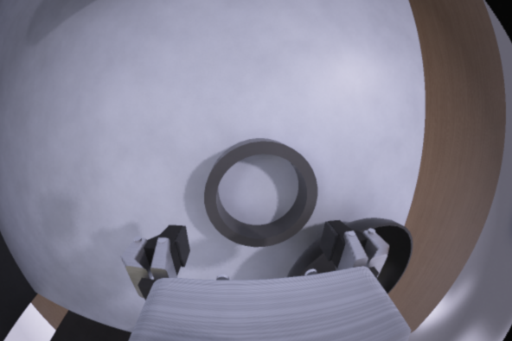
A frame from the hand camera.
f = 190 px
Up or down in image to aim the fingers at point (400,151): Up.
TCP-closest the roll of tape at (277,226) or point (26,149): The roll of tape.
forward gap from the fingertips along the gripper's pointing direction to point (400,151): 71 mm.
point (343,108) forward distance from tips along the gripper's pointing direction: 69 mm.
required lateral move for point (343,108): Right.
point (400,151) lateral offset from jaws: Right by 179 mm.
